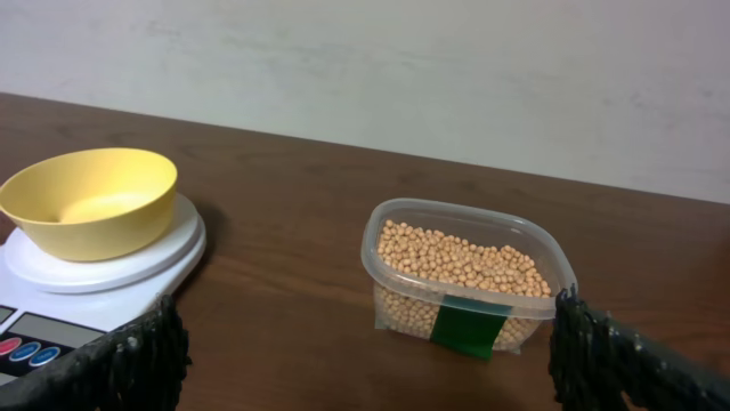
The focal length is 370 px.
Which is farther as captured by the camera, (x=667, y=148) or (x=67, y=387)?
(x=667, y=148)

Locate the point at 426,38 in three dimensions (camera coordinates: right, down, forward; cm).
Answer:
(9.0, -23.1, 51.6)

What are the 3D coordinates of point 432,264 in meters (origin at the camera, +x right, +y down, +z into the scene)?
(0.052, 0.045, 0.273)

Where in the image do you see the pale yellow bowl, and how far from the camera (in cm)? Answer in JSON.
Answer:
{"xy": [91, 200], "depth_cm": 31.7}

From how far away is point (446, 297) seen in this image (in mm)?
243

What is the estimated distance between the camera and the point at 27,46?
59.8 cm

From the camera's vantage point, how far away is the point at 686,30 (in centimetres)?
47.5

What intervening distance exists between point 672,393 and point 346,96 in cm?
55.4

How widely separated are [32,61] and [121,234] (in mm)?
577

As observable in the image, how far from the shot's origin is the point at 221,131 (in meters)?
0.61

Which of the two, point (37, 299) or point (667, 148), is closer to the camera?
point (37, 299)

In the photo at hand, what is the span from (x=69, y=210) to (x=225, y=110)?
0.34 m

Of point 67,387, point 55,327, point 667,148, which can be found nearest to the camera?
point 67,387

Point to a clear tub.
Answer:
[462, 314]

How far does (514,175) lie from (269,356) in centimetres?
44.7

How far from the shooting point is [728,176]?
0.56 meters

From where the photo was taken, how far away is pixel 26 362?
0.751 feet

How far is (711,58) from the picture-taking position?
0.49 metres

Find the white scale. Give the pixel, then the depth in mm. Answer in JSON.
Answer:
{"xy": [69, 285], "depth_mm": 256}

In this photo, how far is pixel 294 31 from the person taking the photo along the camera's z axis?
1.747 feet
